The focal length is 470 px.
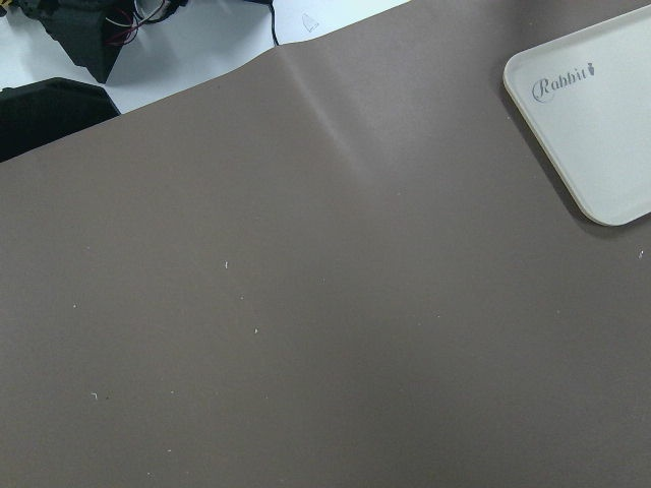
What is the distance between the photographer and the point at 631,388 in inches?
17.59

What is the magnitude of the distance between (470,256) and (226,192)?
257mm

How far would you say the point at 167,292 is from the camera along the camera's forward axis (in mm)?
456

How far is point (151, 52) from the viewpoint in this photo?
64.9 cm

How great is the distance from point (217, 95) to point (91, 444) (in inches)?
14.44

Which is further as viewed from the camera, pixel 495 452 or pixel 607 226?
pixel 607 226

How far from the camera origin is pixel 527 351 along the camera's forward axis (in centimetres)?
45.3

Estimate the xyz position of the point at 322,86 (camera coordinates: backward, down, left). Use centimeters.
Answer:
(-52.6, -17.8, 0.3)

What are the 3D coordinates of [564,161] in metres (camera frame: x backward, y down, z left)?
(-0.508, -0.092, -0.256)

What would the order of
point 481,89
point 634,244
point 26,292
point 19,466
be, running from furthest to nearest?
point 481,89 > point 634,244 > point 26,292 > point 19,466

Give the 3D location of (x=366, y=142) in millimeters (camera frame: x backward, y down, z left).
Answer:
(-509, -112, -44)

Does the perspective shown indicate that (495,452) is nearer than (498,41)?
Yes

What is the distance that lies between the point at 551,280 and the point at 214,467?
1.202 ft

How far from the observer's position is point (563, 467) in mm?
425

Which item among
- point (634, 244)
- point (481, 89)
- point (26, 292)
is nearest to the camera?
point (26, 292)

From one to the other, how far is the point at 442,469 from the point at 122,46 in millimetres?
651

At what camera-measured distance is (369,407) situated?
43.4cm

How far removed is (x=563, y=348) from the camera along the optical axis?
0.46m

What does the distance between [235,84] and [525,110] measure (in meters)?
0.32

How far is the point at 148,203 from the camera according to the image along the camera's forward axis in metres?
0.48

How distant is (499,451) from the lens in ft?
1.40

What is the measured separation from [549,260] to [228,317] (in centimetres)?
32.5

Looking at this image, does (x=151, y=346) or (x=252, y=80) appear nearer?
(x=151, y=346)
